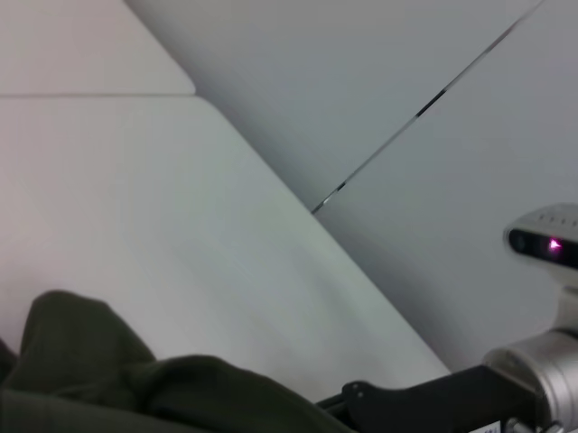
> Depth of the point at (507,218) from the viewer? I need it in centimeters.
roughly 61.2 centimeters
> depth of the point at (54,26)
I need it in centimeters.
roughly 52.8 centimeters
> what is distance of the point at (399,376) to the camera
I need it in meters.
roughly 0.541 meters
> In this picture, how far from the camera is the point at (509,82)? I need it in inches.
roughly 22.7 inches
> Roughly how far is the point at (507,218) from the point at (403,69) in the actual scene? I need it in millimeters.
roughly 200 millimeters
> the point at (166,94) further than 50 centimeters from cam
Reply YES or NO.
YES
